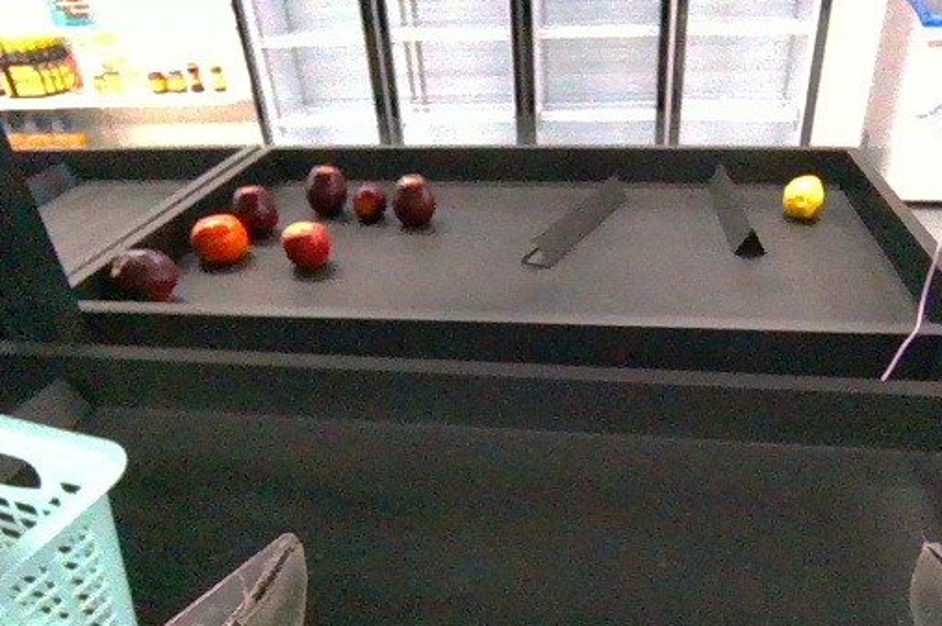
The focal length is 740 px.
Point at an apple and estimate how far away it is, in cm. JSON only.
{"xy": [306, 239], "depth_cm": 113.1}
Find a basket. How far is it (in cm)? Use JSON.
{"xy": [41, 595], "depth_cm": 44.4}
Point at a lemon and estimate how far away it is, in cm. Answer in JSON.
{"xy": [803, 197], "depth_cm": 124.6}
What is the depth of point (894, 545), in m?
0.647
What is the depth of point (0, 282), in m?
0.844
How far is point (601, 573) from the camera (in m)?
0.628
